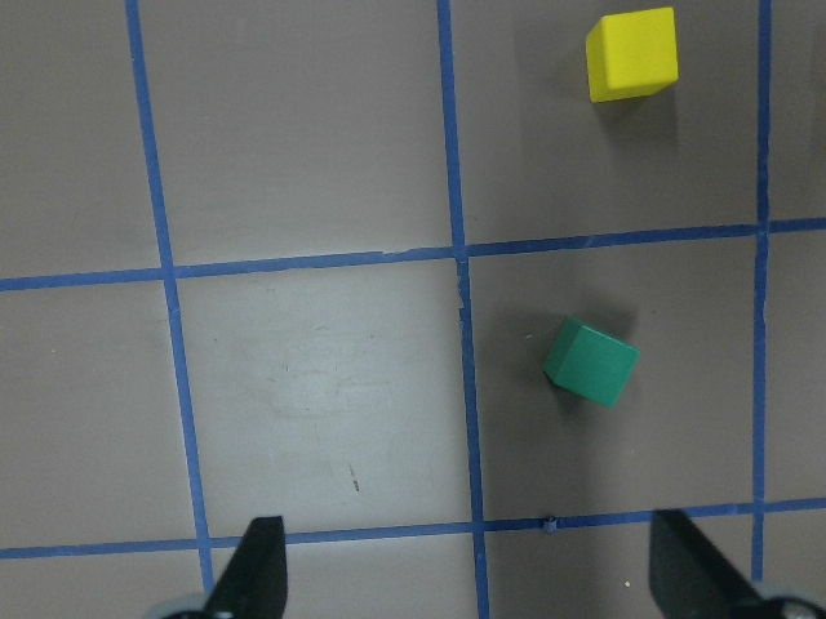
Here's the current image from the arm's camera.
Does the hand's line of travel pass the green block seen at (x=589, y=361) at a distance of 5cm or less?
no
